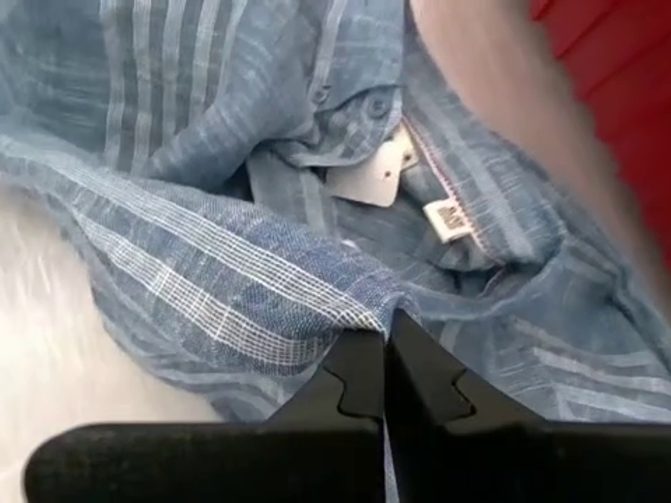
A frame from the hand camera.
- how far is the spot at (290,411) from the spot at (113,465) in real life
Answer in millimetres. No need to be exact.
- Approximately 28mm
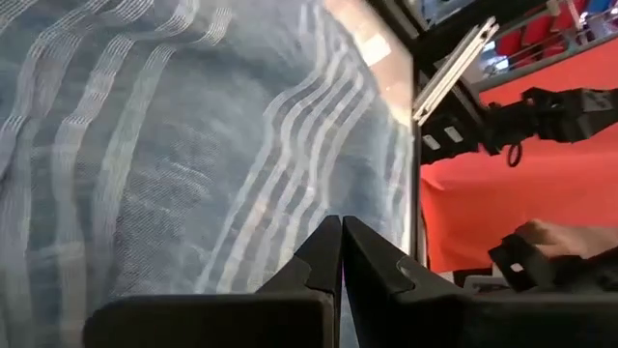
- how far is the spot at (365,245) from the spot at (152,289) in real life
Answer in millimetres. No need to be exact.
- Approximately 115mm
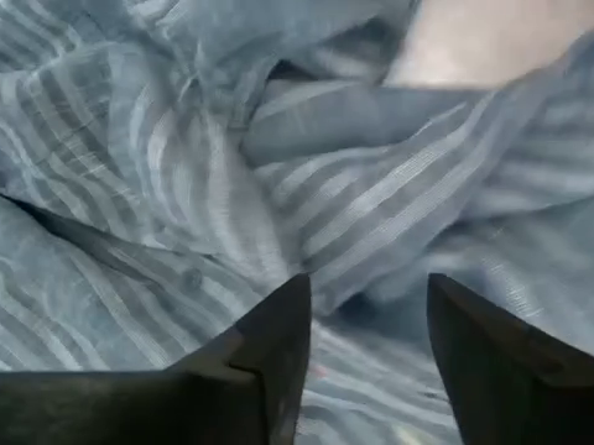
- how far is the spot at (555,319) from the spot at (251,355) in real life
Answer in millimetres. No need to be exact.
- Approximately 175mm
